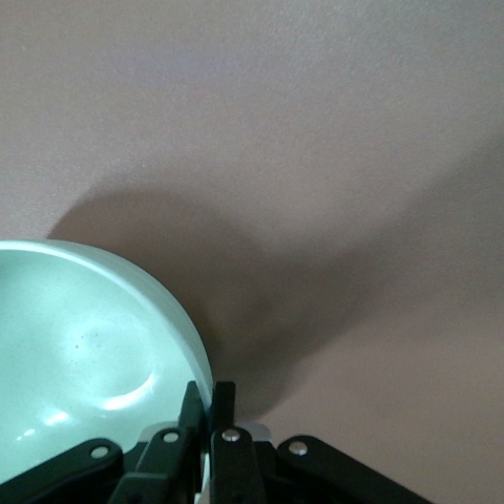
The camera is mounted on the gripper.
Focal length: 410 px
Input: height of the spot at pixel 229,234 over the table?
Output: 0.0 cm.
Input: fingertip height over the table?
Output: 2.8 cm.
